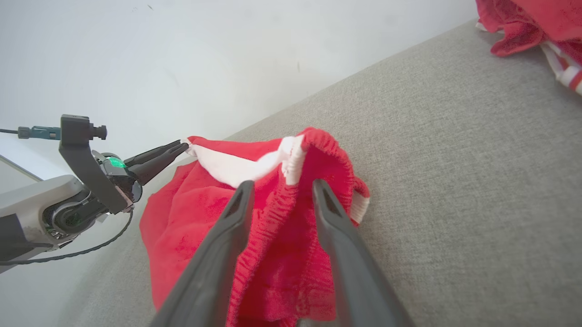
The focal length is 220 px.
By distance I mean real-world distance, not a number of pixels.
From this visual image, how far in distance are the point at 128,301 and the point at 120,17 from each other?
54.2 cm

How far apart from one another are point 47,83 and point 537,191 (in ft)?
3.155

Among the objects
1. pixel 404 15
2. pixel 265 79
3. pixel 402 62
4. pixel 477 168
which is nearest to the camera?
pixel 477 168

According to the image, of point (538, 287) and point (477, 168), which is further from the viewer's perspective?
point (477, 168)

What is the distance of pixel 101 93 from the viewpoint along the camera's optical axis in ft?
1.902

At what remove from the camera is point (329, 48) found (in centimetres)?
42.3

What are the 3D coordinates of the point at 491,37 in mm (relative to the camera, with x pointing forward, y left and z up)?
(186, -173, 124)

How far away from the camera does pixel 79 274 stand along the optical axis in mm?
343

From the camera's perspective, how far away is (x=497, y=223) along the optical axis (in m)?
0.099

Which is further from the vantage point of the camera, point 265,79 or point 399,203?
point 265,79

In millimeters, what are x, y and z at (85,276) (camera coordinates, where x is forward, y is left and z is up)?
(324, 311, -145)

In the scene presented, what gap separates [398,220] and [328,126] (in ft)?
0.424

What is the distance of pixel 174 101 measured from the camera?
0.563 meters

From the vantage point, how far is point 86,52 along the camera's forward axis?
505mm

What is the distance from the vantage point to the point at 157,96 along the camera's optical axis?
56.0 centimetres

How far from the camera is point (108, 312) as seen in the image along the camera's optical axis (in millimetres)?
229

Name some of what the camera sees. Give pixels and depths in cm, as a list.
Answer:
- pale wall (227, 54): 46.2 cm

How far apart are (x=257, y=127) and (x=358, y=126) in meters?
0.197
